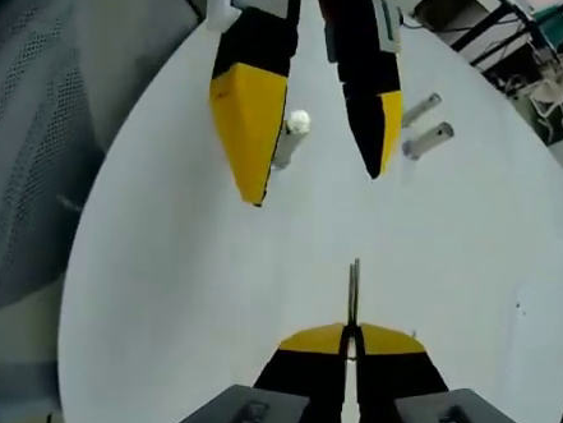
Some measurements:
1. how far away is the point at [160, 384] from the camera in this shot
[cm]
17.1cm.
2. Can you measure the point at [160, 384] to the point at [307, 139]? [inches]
10.1in.
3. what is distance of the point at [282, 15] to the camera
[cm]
8.2cm.
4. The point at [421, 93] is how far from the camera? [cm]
32.7cm.
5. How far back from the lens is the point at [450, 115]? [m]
0.336m.
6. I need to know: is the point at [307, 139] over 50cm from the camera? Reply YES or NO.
NO.
